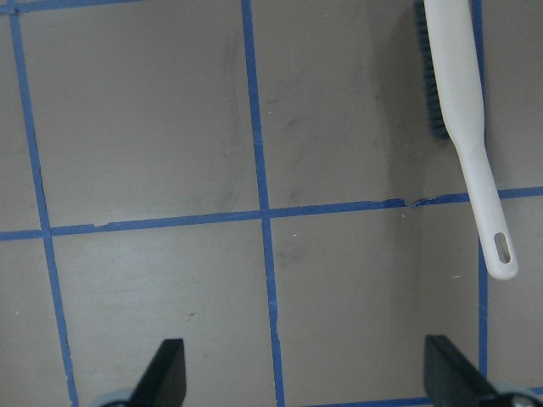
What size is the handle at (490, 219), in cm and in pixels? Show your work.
Physical size ≈ 12.2 cm
Edges: (472, 147), (505, 279)
Size in pixels = √((505 - 472)² + (279 - 147)²) = 136 px
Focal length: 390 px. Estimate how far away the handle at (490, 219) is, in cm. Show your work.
Depth = focal length · physical size / size in pixels = 390 · 12.2 / 136 = 35.0 cm
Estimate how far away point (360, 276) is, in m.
0.44
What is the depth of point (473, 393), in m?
0.11
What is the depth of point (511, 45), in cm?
40.6
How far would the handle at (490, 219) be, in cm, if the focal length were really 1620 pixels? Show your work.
Depth = focal length · physical size / size in pixels = 1620 · 12.2 / 136 = 145.3 cm
